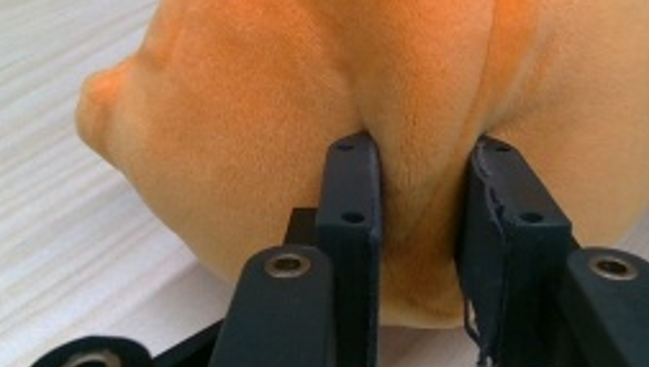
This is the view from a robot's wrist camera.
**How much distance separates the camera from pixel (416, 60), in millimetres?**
87 mm

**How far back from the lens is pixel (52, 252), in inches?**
7.1 in

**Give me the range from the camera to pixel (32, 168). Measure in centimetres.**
20.1 cm

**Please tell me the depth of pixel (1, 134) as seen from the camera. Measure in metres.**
0.210 m

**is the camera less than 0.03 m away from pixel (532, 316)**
no

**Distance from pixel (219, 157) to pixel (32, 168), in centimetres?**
12.3 cm

